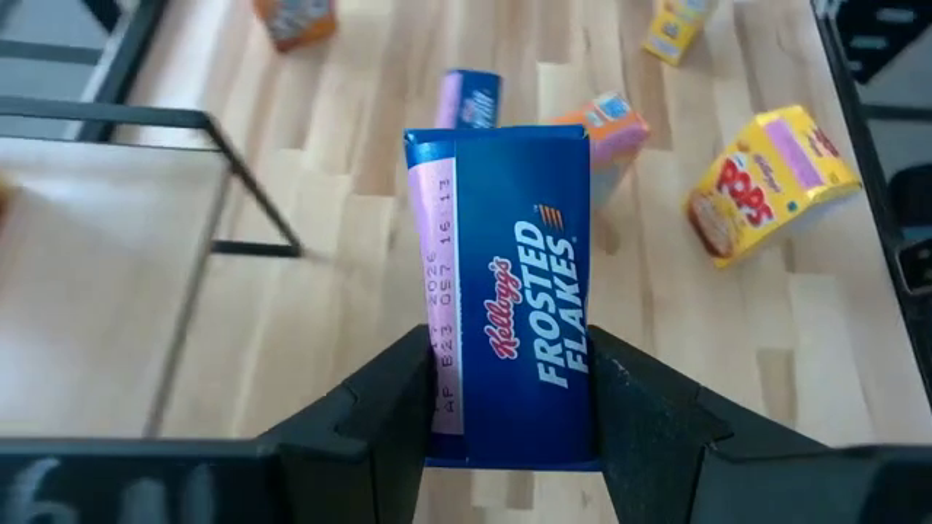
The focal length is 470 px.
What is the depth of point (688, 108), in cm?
48.5
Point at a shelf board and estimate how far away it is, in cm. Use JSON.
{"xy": [108, 223], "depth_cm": 25.4}
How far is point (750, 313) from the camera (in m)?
0.403
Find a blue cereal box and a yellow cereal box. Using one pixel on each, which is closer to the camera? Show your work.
Blue cereal box: at (500, 179), depth ≈ 9.2 cm
Yellow cereal box: at (778, 175), depth ≈ 32.4 cm
Compare the depths: 9.2 < 32.4
Answer: blue cereal box
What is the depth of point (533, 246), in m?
0.091
